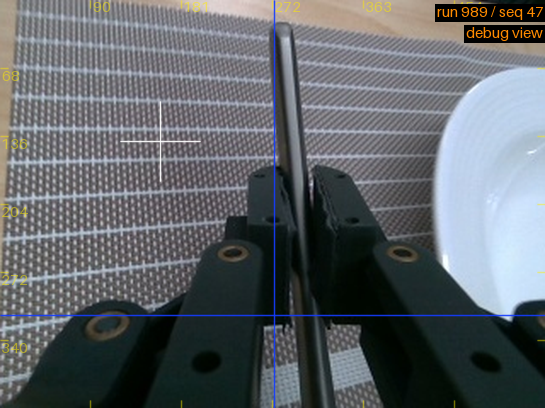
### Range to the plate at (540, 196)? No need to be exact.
approximately 18 cm

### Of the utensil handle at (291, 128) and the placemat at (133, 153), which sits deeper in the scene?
the placemat

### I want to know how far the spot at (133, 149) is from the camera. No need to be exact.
approximately 13 cm

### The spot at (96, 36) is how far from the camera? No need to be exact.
approximately 15 cm

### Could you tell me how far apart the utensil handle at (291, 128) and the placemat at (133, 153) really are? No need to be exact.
approximately 6 cm

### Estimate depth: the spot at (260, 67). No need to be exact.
approximately 17 cm

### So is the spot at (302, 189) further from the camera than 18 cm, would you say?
no

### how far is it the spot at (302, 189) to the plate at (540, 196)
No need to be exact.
approximately 15 cm

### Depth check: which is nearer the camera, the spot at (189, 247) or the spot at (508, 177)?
the spot at (189, 247)

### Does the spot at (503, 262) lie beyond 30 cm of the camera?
no

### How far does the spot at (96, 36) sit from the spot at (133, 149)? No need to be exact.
approximately 5 cm

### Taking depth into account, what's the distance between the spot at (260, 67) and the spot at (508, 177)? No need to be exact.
approximately 12 cm

